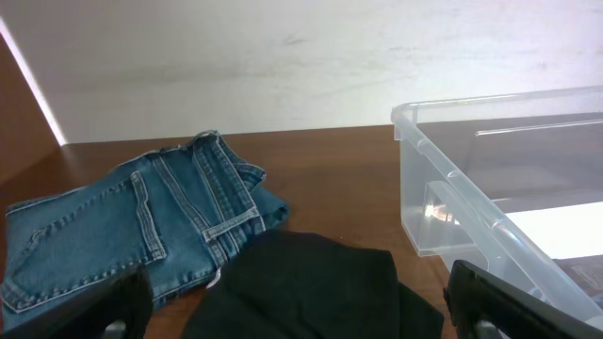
(1) Tell me the distance from the camera to pixel [174, 222].
Solution: ~32.6 cm
(2) Report the depth value at pixel [366, 60].
Solution: ~56.0 cm
(3) Pixel [236, 263] nearer to the lens than pixel [239, 169]? (yes/no)
Solution: Yes
